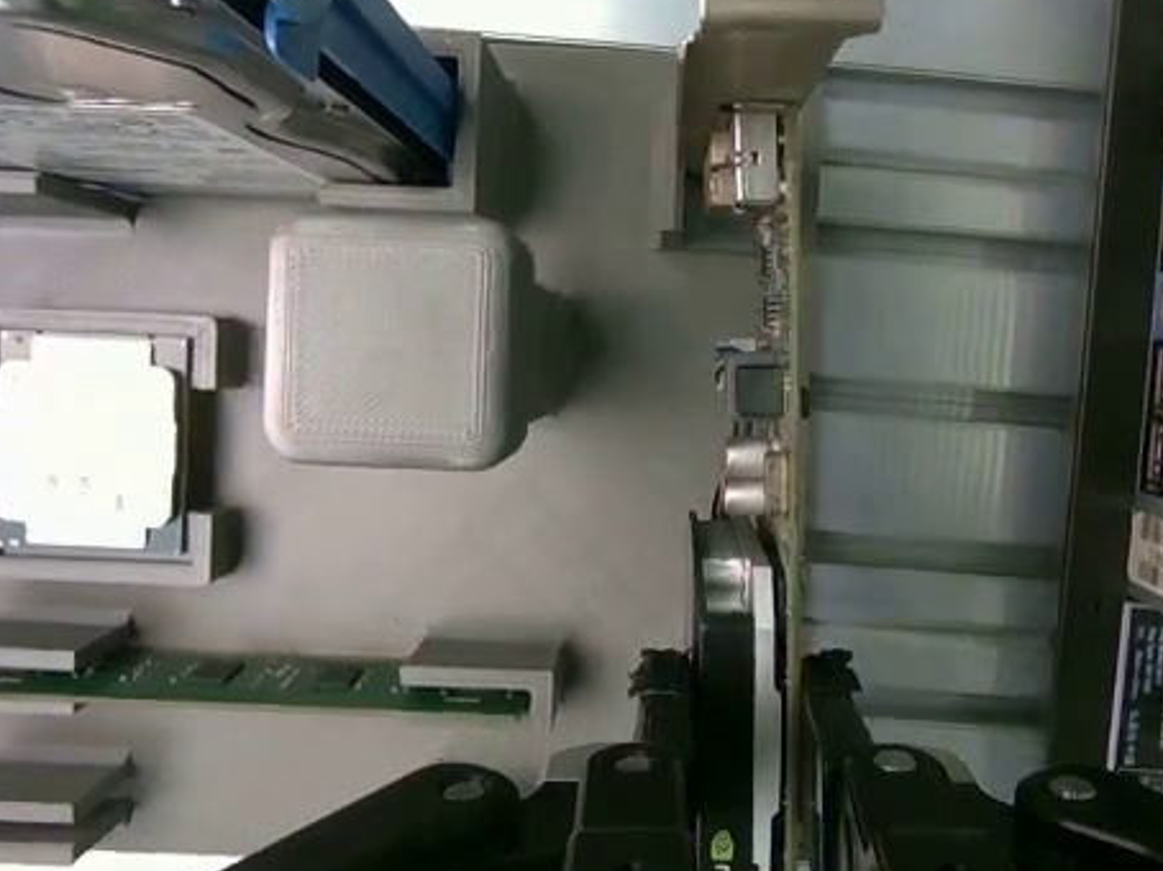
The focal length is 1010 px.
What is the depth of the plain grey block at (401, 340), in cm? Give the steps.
Real span ≈ 2.8 cm
Edge pixels: (399, 466), (405, 215)
Apparent span = √((405 − 399)² + (466 − 215)²) = 251 px
Depth = focal length × real span ÷ apparent span = 1010 × 2.8 ÷ 251 = 11.3 cm
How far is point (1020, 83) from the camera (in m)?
0.256
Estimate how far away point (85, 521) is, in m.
0.239
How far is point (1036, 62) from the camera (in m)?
0.256
